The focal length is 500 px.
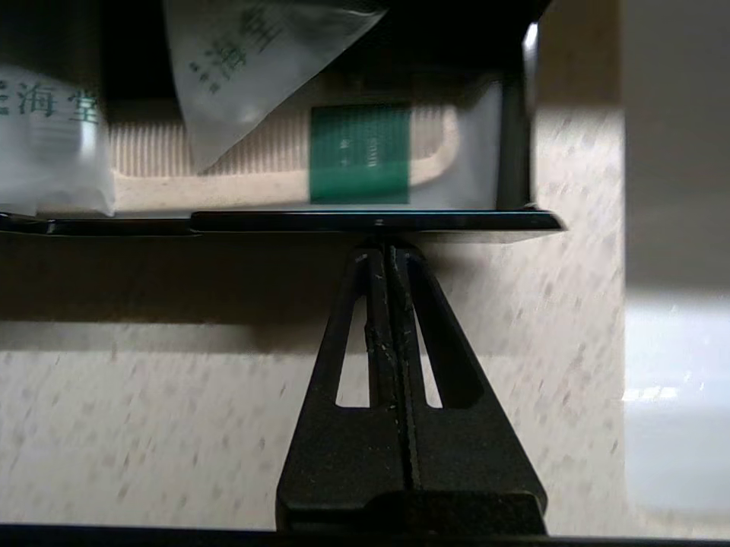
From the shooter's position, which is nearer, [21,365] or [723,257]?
[21,365]

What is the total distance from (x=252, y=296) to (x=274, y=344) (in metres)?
0.018

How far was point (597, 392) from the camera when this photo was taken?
0.168 m

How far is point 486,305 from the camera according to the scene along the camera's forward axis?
0.552 feet

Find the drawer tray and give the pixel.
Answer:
[282, 221]

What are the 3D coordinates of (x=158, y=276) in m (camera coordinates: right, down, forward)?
(-0.070, 0.001, 0.163)

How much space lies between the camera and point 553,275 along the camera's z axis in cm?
16.8

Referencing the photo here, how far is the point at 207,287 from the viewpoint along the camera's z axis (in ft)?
0.537

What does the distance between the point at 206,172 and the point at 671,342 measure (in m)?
0.285

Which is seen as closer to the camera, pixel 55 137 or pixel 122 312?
pixel 55 137

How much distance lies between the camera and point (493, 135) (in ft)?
0.506

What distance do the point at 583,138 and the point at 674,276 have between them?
0.595 feet

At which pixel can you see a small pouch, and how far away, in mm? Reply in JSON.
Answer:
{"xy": [251, 53], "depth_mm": 132}

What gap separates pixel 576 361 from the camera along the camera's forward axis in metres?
0.168

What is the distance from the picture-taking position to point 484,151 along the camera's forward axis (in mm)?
154

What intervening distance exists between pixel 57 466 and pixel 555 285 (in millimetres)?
180

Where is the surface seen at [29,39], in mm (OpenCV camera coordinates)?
(-95, -66, 135)

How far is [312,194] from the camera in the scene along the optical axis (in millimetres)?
152

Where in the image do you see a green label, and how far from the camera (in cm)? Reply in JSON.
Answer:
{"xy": [358, 152], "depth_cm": 15.1}
